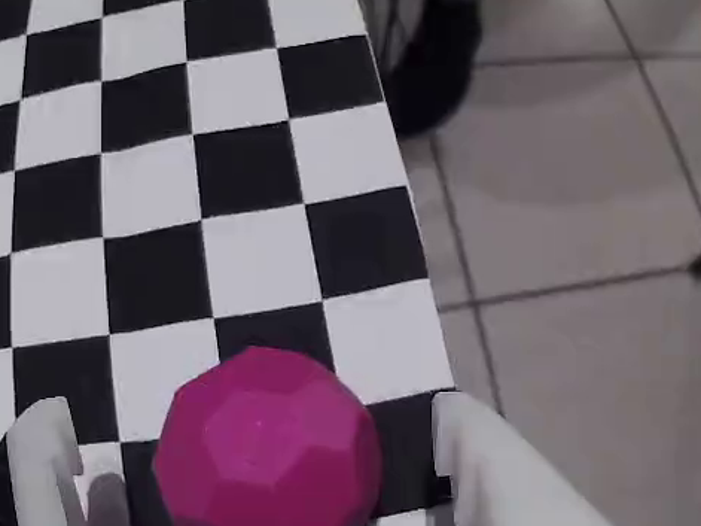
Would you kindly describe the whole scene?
A magenta faceted object sits between two pale gripper fingers, over a surface with a black and white checkered pattern. Beyond the edge of that surface is a tiled floor with dark grout lines, and a dark, blurry shape appears near the top.
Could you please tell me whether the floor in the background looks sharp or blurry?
Somewhat blurry.
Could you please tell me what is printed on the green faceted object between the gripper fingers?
The faceted object is actually pinkish-purple rather than green, and no print is visible on it.
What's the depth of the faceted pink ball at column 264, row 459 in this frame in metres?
I'd say 0.105 m.
